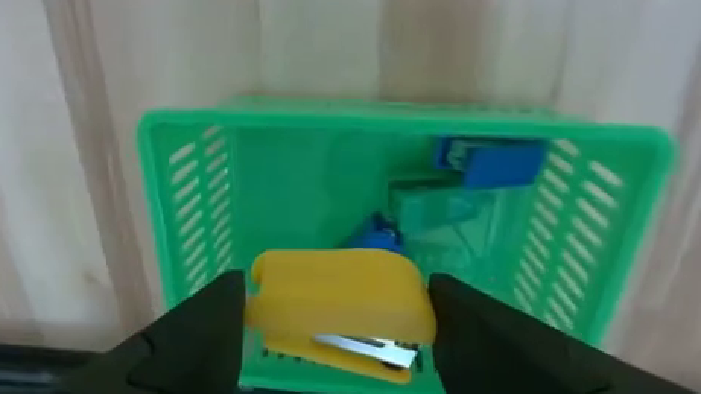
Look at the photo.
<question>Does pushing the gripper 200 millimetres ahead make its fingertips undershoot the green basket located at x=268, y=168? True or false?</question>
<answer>false</answer>
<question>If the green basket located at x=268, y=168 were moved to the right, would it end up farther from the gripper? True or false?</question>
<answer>false</answer>
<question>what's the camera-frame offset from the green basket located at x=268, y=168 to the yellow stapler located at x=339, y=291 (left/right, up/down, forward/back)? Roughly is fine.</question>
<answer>right by 18 millimetres, down by 32 millimetres and back by 117 millimetres</answer>
